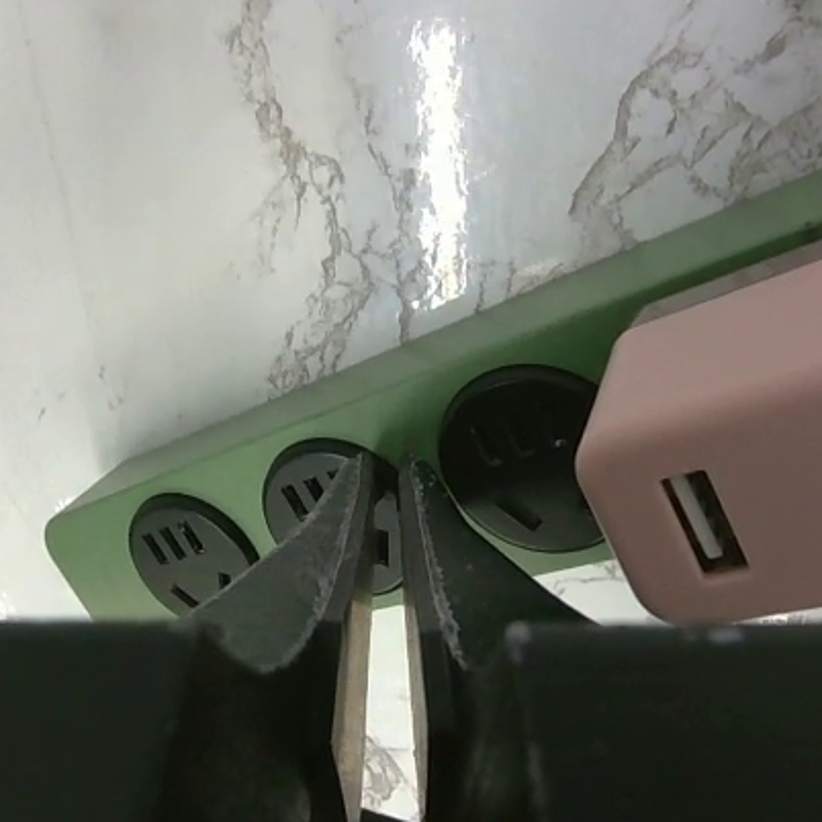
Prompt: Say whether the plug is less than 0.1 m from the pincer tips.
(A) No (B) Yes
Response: (B) Yes

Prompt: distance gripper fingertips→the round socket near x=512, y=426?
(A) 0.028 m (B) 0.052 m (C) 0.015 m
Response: (A) 0.028 m

